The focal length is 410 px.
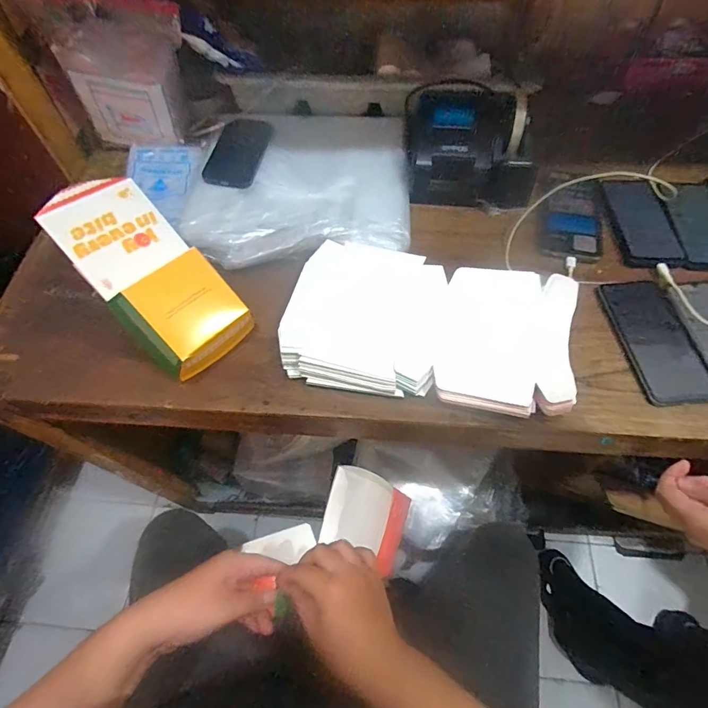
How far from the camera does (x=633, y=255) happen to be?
0.525m

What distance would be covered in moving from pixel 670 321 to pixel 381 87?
52.6 cm

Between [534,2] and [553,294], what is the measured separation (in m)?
0.463

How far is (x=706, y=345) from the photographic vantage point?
464 mm

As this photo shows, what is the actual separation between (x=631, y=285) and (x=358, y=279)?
1.108 ft

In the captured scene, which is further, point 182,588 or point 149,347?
point 149,347

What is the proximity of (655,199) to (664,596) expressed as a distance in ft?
3.074

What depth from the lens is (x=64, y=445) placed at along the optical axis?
63.9 cm

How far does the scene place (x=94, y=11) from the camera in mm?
484

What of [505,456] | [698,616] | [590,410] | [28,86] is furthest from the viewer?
[698,616]

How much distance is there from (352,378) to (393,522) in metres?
0.177

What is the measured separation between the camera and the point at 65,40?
0.489m

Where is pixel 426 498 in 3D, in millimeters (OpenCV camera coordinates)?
(143, 283, 802)

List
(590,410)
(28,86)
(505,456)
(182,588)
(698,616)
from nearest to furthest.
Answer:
(182,588)
(590,410)
(28,86)
(505,456)
(698,616)

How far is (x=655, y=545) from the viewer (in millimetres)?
990

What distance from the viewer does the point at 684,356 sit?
0.461 metres

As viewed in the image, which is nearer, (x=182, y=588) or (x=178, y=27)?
(x=182, y=588)

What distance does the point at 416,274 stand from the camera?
0.511 m

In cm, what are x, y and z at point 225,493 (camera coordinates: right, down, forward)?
(-30.0, 32.6, 95.6)

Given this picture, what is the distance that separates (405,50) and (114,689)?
82.2 centimetres

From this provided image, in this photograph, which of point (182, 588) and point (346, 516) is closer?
point (182, 588)

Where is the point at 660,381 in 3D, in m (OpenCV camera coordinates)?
(0.337, 0.031, 0.450)

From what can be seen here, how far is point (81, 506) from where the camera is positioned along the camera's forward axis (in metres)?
1.041
